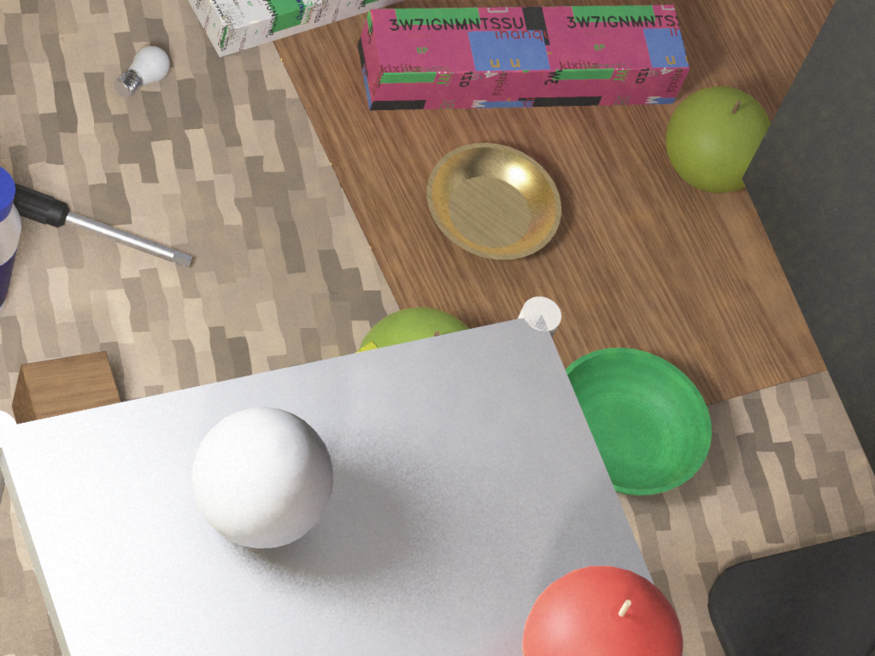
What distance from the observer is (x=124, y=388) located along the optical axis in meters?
1.848

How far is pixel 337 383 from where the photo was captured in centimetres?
149.8

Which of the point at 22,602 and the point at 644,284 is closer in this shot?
the point at 22,602

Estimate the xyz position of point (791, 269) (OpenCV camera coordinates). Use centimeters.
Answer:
(18.9, -3.1, 186.5)

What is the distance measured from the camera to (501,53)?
77.34 inches

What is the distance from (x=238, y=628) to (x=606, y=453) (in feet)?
1.611

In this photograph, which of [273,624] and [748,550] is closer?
[273,624]

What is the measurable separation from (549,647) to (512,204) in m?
0.586

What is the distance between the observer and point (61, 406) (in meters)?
1.782

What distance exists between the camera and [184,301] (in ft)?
6.178

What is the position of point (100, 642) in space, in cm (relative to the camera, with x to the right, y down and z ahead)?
(-13.6, 12.7, 141.2)

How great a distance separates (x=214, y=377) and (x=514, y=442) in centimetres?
39.3

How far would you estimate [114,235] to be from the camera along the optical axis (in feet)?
6.175

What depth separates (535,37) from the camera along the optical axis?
6.481ft

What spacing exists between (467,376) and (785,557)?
0.409 meters

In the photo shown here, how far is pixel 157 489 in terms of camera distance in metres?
1.453
